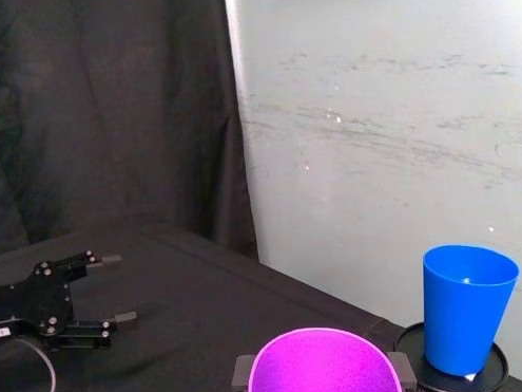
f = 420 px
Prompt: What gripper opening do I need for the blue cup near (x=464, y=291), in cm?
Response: 5 cm

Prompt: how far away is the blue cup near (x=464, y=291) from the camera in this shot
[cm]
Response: 27 cm

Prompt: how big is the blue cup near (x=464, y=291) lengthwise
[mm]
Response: 93 mm

